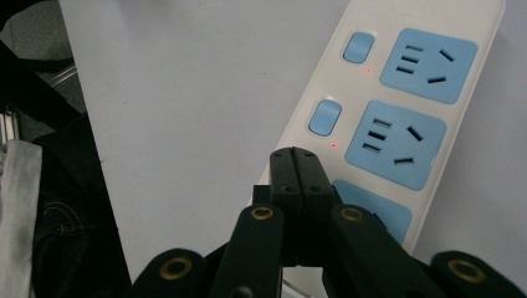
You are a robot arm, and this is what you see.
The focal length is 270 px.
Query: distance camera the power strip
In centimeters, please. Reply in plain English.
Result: Roughly 12.4 centimeters.
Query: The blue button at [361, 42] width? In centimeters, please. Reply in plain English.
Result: Somewhere near 1.1 centimeters.
